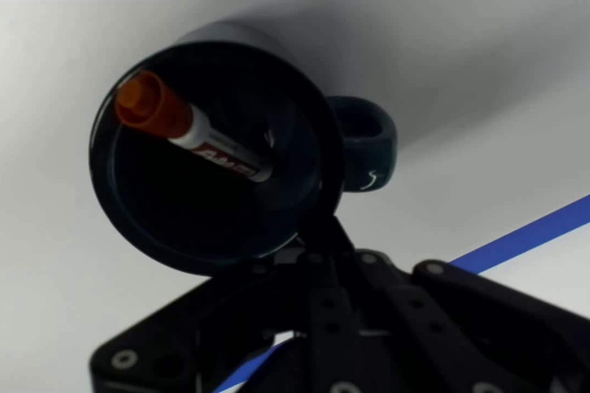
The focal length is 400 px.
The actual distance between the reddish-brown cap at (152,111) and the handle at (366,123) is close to 4 inches.
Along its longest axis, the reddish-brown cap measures 1 inch.
